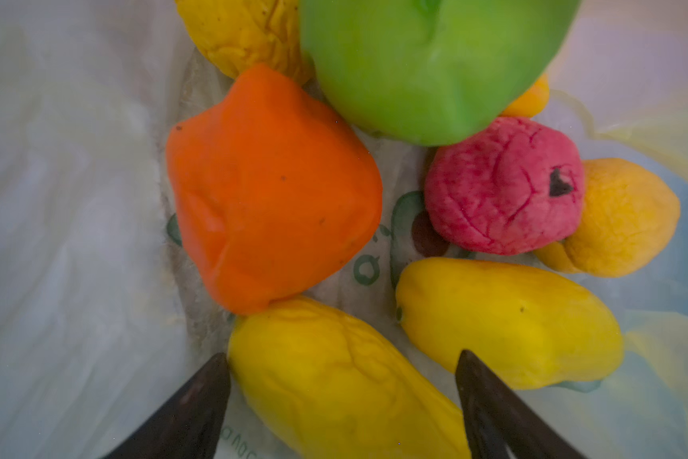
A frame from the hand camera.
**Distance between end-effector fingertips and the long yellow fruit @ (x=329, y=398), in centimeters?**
1.1

